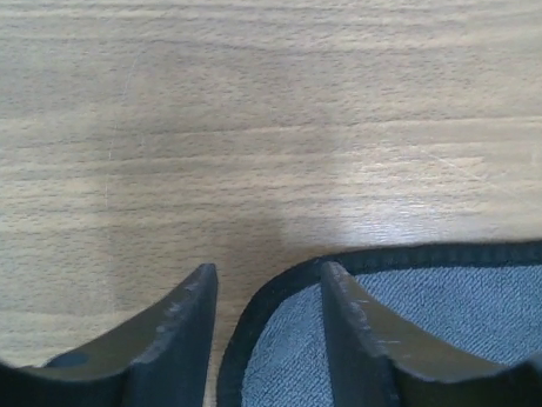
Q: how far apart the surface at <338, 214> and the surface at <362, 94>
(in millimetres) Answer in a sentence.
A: The 3D distance between the surface at <338, 214> and the surface at <362, 94> comes to 49 millimetres.
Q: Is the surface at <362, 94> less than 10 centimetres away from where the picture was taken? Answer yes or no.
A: no
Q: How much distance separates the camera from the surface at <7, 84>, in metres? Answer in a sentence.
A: From the viewpoint of this photo, the surface at <7, 84> is 0.171 metres away.
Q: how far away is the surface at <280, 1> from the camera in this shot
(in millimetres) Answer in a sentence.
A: The surface at <280, 1> is at a depth of 180 millimetres.
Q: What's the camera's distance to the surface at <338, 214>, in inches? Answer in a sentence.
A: The range from the camera to the surface at <338, 214> is 7.2 inches.
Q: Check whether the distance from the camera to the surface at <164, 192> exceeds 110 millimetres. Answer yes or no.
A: yes
